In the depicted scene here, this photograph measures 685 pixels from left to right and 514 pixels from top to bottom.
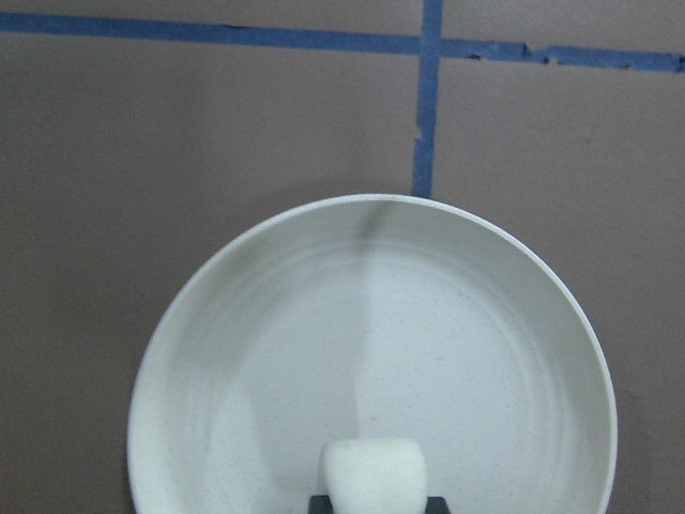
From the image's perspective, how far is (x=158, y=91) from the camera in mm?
237

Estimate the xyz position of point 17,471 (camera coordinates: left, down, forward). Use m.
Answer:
(0.151, 0.098, 0.229)

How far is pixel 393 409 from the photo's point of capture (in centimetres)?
23.1

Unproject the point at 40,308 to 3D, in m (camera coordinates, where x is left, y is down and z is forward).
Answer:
(0.142, 0.023, 0.233)

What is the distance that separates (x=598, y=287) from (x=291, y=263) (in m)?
0.148

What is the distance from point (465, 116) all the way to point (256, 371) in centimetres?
15.7

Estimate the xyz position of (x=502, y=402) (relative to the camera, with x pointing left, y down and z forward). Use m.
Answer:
(-0.074, 0.066, 0.232)

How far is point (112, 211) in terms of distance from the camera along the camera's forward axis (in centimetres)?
23.6

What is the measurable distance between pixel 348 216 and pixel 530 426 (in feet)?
0.422

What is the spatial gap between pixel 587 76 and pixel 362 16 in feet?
0.373

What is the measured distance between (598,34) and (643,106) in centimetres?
4.2

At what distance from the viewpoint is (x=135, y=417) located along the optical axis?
0.217 meters

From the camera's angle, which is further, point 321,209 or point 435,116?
point 435,116

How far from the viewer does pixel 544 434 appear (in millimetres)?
229

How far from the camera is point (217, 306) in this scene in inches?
8.90

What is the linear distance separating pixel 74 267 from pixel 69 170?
4.6 cm

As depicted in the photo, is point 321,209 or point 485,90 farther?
point 485,90

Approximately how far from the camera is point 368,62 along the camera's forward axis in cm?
24.0

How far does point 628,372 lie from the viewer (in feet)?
0.783

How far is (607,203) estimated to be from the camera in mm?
242
